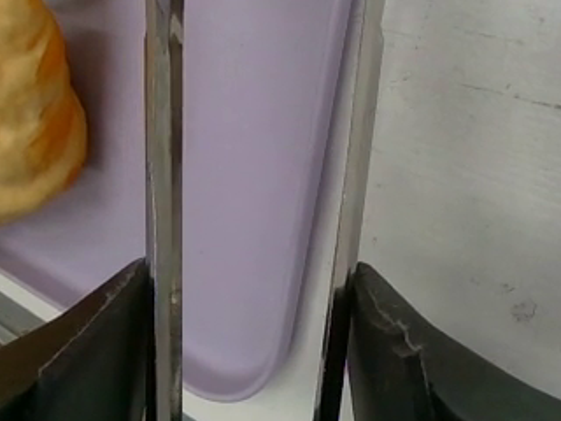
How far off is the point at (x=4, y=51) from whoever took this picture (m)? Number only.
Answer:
0.213
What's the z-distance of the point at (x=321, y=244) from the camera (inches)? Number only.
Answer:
8.8
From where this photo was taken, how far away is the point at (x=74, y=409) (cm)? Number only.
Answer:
9.0
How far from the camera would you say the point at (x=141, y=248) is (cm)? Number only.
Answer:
27.2
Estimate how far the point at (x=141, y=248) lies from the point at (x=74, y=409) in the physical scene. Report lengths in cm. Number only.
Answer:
18.4
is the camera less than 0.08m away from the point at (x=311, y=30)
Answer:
Nope
